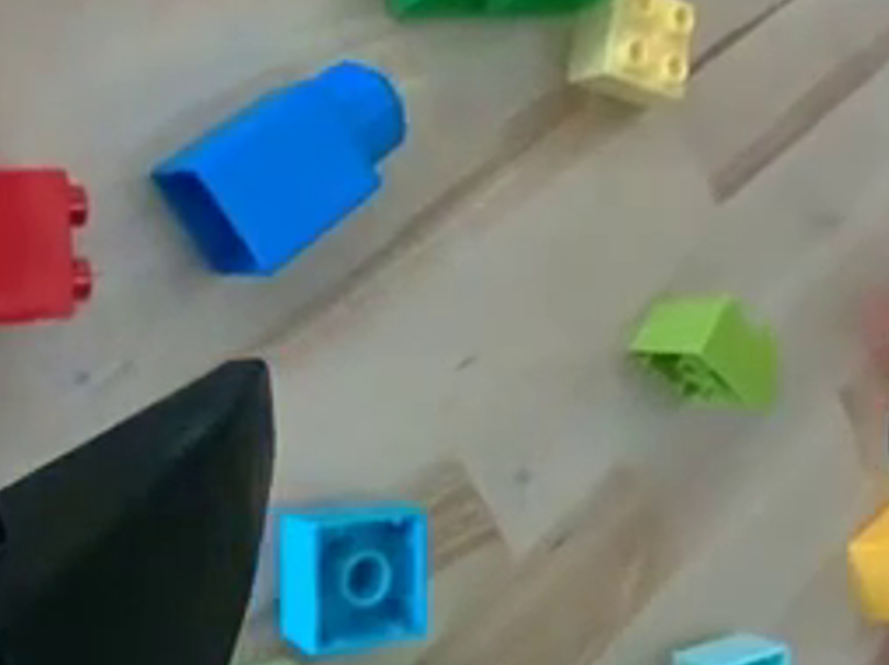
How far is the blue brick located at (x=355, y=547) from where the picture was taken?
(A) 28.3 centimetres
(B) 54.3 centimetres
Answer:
(A) 28.3 centimetres
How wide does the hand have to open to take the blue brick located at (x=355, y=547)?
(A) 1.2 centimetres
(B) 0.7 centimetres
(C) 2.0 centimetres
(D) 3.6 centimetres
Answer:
(D) 3.6 centimetres
